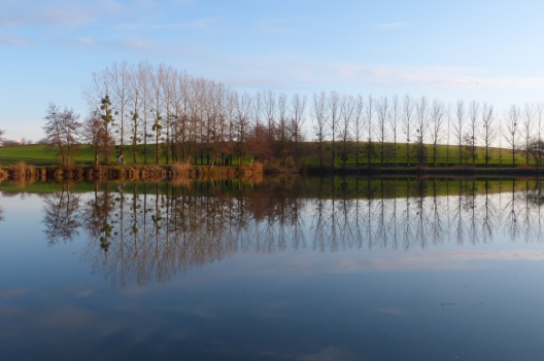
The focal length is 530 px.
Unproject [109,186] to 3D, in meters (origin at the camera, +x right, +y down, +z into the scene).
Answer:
(-9.83, 0.38, 31.55)

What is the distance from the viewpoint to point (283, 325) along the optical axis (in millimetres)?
6402

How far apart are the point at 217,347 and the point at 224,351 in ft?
0.44

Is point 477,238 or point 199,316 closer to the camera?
point 199,316

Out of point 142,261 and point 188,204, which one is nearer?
point 142,261

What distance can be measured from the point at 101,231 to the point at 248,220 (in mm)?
4349

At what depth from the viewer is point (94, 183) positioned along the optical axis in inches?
1360

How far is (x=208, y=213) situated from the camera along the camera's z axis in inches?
677

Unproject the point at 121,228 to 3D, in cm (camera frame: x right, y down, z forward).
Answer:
(-397, 127, 1373)

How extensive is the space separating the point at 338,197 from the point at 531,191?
12772 millimetres

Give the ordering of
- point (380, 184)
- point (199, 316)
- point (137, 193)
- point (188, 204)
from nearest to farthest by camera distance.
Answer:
point (199, 316)
point (188, 204)
point (137, 193)
point (380, 184)

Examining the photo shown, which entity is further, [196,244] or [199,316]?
[196,244]

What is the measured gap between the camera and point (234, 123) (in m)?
59.4

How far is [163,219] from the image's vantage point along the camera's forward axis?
50.9ft

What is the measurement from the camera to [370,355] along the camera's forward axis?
5.54 metres

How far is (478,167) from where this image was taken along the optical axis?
68.4 meters

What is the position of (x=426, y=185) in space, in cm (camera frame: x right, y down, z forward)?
(1072, 34, 3771)

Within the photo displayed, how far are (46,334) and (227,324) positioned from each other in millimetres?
2054

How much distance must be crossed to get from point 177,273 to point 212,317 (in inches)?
96.2

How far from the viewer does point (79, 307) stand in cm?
690

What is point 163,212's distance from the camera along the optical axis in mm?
17421

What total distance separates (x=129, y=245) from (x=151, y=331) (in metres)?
5.64

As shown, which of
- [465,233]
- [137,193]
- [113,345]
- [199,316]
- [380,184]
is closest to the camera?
[113,345]
